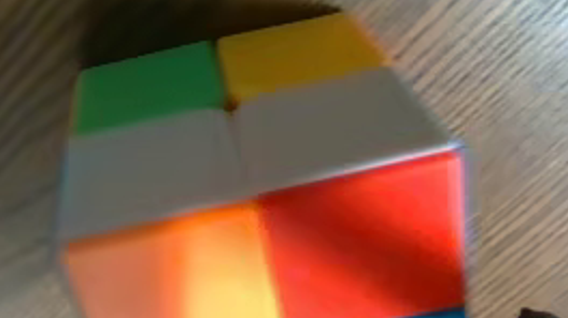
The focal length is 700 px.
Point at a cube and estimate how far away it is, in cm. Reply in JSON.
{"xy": [265, 215], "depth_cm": 8.4}
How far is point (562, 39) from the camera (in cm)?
13.1
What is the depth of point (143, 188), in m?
0.09
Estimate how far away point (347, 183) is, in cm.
8.3
